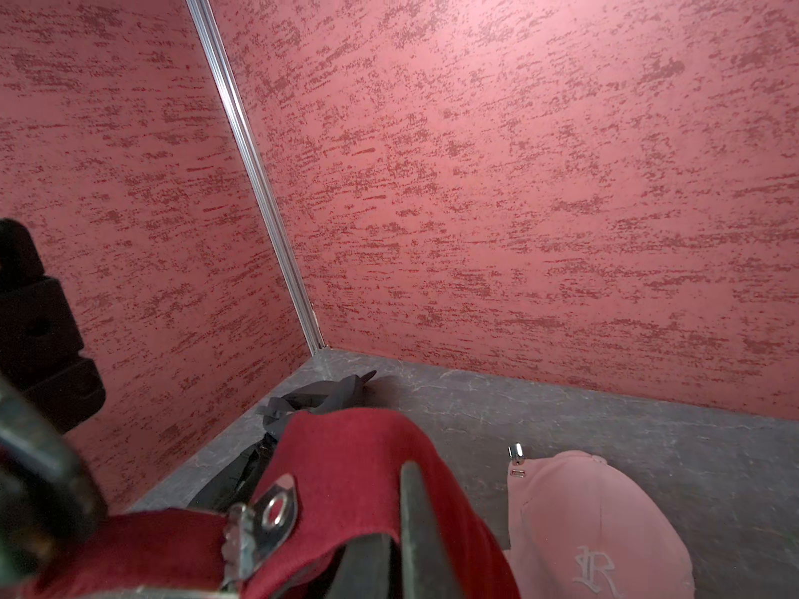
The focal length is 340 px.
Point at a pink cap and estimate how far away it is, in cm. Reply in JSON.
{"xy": [594, 524], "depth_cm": 37.0}
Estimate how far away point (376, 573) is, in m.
0.061
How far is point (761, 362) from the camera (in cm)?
46.2
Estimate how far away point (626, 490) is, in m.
0.365
